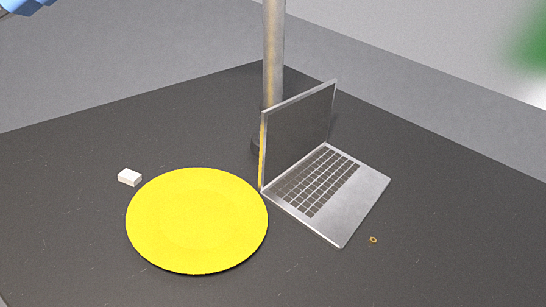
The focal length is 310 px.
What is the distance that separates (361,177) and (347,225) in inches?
7.12

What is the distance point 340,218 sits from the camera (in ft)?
2.11

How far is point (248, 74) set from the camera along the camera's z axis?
117.8 centimetres

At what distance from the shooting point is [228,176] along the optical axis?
2.204 feet

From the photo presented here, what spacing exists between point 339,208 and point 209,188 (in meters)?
0.28

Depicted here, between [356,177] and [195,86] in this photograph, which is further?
[195,86]

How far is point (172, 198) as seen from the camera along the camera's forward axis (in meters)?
0.61

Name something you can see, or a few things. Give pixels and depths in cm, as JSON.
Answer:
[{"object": "laptop", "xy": [314, 169], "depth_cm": 76.1}, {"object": "plate", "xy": [196, 220], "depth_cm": 57.4}, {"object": "block", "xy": [130, 177], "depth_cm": 61.0}]

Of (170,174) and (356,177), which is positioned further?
(356,177)

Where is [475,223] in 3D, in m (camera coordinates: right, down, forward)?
(0.486, 0.169, 0.737)

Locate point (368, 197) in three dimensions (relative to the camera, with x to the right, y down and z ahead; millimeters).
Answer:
(225, 102, 718)

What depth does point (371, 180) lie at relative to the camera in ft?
2.53

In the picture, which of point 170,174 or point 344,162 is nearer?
point 170,174

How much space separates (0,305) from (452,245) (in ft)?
4.30

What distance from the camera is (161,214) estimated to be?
0.57 metres

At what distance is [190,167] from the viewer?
0.69 metres

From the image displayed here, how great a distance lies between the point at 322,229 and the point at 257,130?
14.61 inches

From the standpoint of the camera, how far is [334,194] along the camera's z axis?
70.2cm
